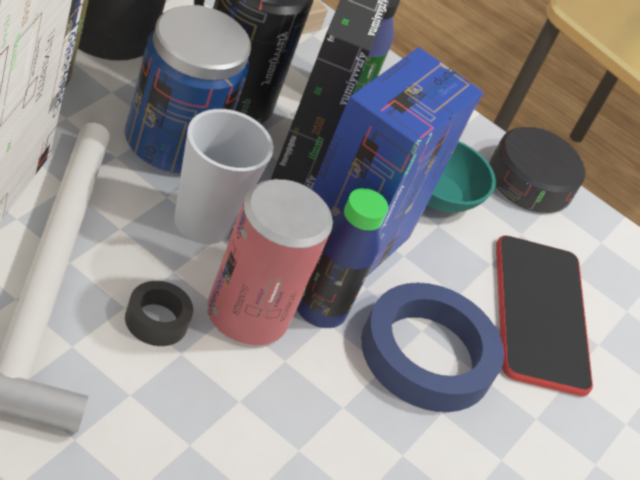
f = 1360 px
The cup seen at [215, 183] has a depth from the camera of 103.9 centimeters.
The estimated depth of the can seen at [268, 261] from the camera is 96.9 centimeters.
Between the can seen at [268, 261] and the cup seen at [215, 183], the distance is 10.1 centimeters.
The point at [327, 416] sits 101.6 centimeters from the camera.
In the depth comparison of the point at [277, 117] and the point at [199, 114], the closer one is the point at [199, 114].
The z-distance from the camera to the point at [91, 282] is 103.7 centimeters.
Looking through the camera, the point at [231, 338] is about 103.2 centimeters away.
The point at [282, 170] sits 115.5 centimeters from the camera.
